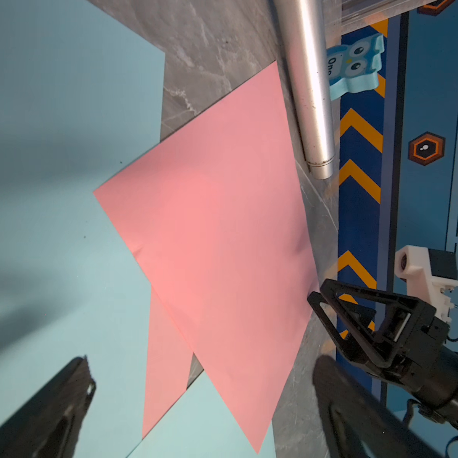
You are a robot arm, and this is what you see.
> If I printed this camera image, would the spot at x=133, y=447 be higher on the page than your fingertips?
No.
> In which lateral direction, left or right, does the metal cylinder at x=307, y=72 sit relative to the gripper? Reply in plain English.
Right, judging by the image.
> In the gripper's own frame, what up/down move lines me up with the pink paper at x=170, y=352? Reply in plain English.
Shift 5.2 cm down.
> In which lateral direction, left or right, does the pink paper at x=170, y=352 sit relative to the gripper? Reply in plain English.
Left, judging by the image.
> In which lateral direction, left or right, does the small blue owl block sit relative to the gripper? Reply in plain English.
Right, judging by the image.
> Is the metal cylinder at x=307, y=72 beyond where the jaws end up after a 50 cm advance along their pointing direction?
no
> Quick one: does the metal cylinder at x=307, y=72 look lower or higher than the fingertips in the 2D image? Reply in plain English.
The metal cylinder at x=307, y=72 is higher in the 2D image.
